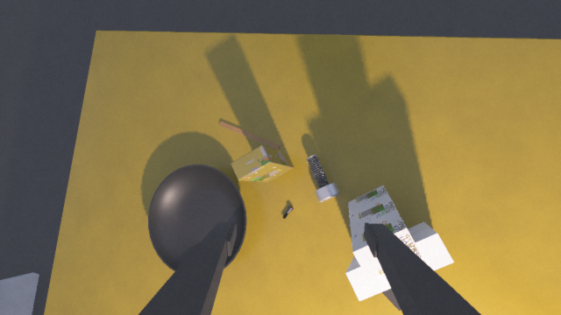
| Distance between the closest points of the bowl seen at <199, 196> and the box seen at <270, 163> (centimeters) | 3.8 |
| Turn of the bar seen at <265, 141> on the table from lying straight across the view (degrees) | 23 |
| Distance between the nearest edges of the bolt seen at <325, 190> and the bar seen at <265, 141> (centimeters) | 5.9 |
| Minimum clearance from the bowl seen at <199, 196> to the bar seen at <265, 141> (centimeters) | 8.0 |
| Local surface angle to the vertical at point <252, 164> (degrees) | 89 |
